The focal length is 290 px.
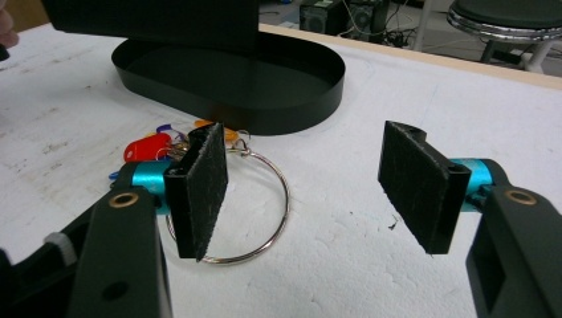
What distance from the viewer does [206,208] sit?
0.287ft

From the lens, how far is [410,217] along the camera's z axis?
0.09 meters

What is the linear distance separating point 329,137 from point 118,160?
18.7 centimetres

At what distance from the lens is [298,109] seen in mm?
251

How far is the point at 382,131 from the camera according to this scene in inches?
10.35

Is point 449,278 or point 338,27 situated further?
point 338,27

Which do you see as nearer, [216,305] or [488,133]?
[216,305]

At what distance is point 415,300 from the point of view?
15.7 centimetres

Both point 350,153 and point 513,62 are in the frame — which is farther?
point 513,62

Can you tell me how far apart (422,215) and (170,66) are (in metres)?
0.38

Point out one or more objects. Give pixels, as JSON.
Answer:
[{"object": "large wire ring", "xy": [261, 199]}]

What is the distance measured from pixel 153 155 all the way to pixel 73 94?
192 millimetres

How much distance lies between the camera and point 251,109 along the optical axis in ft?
0.81

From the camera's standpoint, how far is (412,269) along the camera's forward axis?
16.9 cm

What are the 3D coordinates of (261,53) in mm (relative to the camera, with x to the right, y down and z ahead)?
(-25, -140, 383)

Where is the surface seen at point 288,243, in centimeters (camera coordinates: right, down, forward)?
(0.5, 5.5, 18.6)

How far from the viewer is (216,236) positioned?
0.19 m

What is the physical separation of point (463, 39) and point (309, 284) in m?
2.28
